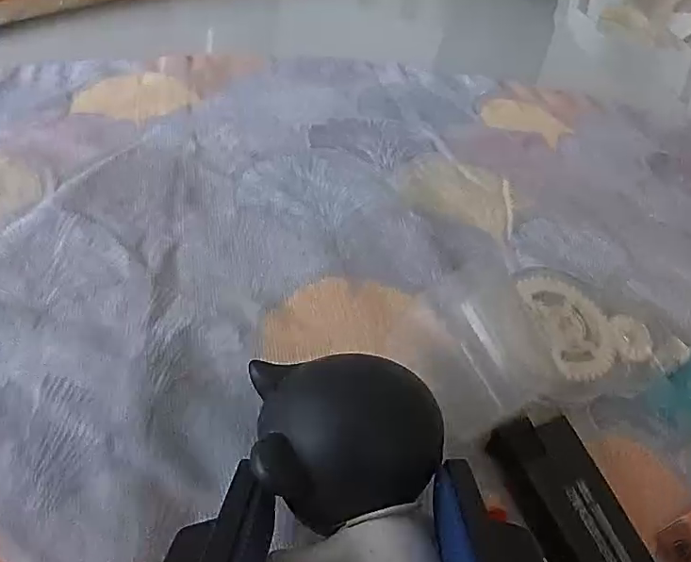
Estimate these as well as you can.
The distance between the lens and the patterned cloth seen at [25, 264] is 16.1cm.
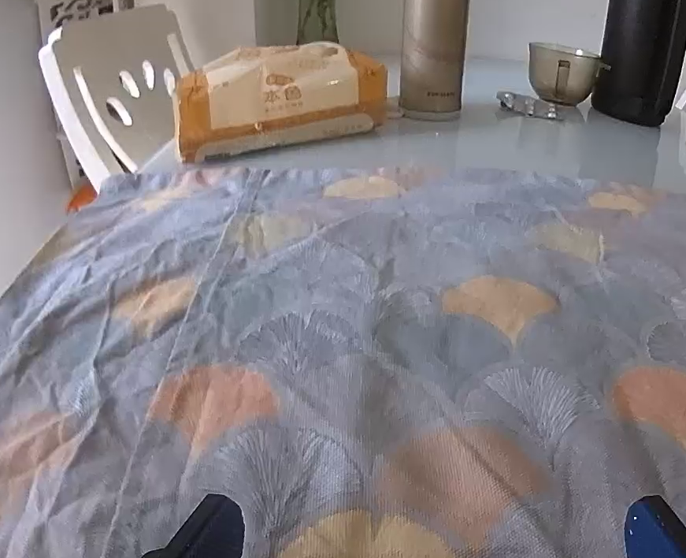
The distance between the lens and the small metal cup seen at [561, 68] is 55.7cm.
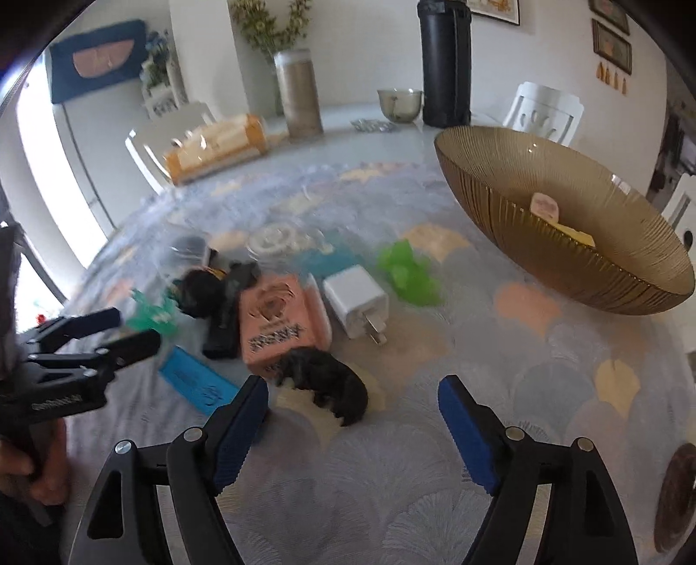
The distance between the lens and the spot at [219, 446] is 6.4cm.
